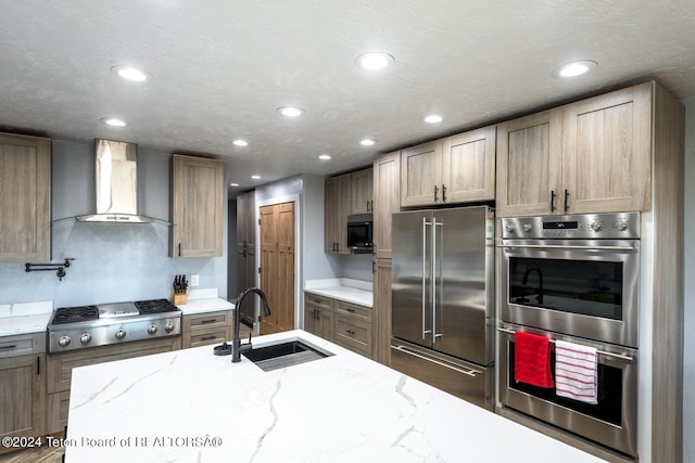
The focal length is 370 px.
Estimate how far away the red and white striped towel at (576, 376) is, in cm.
208.8
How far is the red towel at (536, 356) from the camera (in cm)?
227.9
